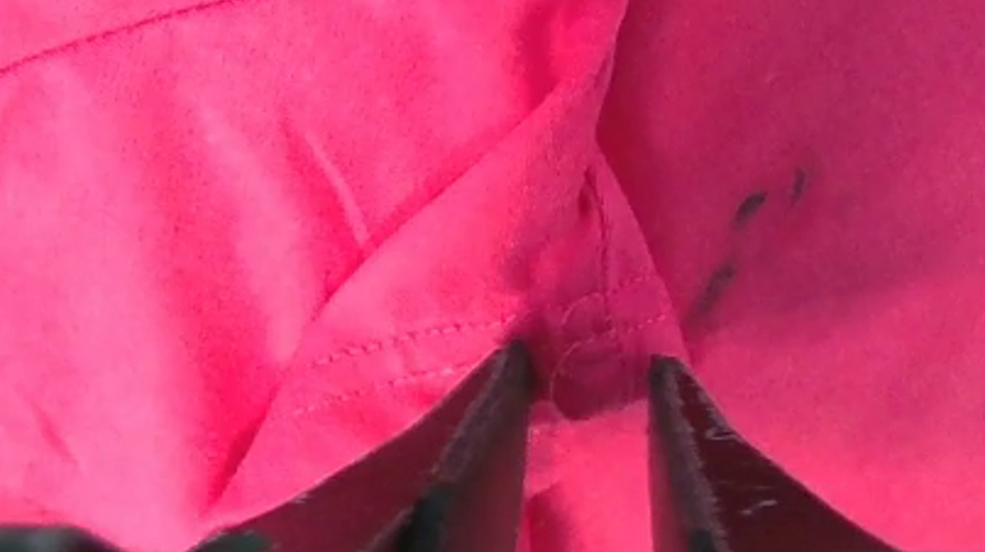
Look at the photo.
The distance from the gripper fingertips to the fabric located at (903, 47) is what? Around 6.7cm
